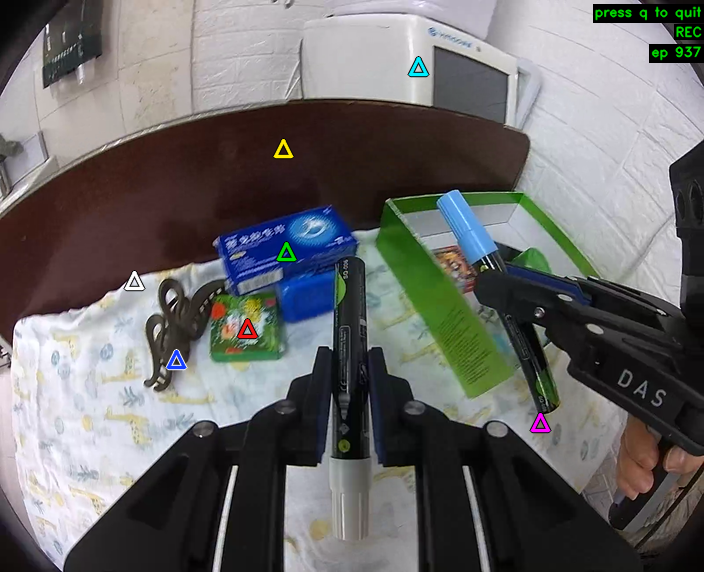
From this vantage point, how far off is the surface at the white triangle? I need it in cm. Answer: 23.0cm.
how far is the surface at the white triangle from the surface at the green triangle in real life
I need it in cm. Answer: 19.9cm.
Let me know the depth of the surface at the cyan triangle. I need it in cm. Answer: 23.5cm.
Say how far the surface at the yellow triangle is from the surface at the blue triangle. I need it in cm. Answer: 21.1cm.
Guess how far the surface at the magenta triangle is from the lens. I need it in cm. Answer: 19.6cm.
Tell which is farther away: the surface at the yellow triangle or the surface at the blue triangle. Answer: The surface at the yellow triangle.
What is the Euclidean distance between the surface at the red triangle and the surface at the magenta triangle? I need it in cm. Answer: 29.2cm.
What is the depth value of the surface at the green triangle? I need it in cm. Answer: 19.8cm.
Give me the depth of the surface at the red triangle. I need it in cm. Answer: 21.0cm.
